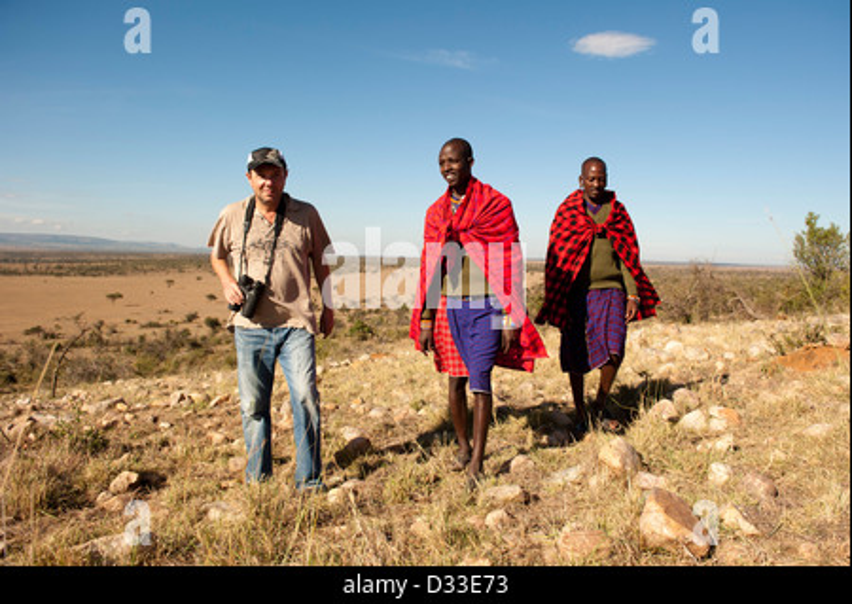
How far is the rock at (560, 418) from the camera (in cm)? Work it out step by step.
Opposite edges: (546, 411), (572, 424)
Physical size ≈ 24.1 cm
Size in the image = √((572 - 546)² + (424 - 411)²) = 29 px
Focal length ≈ 550 px
Depth = focal length × physical size / size in the image = 550 × 24.1 / 29 = 457.1 cm
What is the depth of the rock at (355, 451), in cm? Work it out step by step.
Opposite edges: (335, 461), (370, 440)
Physical size ≈ 30.1 cm
Size in the image = √((370 - 335)² + (461 - 440)²) = 41 px
Depth = focal length × physical size / size in the image = 550 × 30.1 / 41 = 403.8 cm
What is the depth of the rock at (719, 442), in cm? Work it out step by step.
Opposite edges: (696, 449), (734, 440)
Physical size ≈ 25.1 cm
Size in the image = √((734 - 696)² + (449 - 440)²) = 39 px
Depth = focal length × physical size / size in the image = 550 × 25.1 / 39 = 354.0 cm
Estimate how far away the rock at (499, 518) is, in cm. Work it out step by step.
Opposite edges: (484, 518), (512, 518)
Physical size ≈ 14.1 cm
Size in the image = 512 - 484 = 28 px
Depth = focal length × physical size / size in the image = 550 × 14.1 / 28 = 277.0 cm
